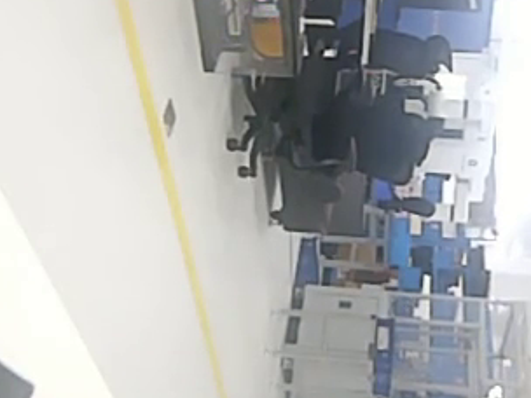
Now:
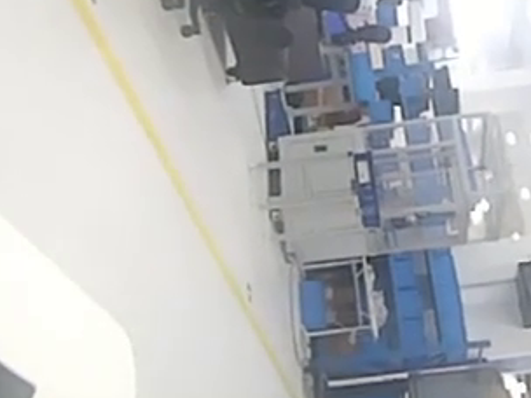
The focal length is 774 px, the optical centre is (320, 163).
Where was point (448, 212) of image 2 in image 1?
[459, 394]
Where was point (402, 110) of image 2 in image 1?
[431, 281]
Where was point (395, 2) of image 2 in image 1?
[443, 179]
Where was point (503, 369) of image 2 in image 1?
out of view
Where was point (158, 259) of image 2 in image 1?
[172, 388]
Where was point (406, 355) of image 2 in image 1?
out of view
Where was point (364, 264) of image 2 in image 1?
out of view
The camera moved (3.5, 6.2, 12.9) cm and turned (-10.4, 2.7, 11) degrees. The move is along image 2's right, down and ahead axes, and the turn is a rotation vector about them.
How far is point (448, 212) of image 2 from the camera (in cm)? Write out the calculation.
Same point in image 1: (459, 394)
Lens distortion: small
Corrected for the turn = (459, 394) rotated by (10.4, -2.7, -11) degrees = (444, 221)
Disparity in y = 221 − 212 = 9 px, too small to triangulate
Depth by eye ≈ 671.8 cm
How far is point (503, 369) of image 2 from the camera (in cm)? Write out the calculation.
Same point in image 1: out of view, so can't triangulate
Depth by eye ≈ 682.2 cm
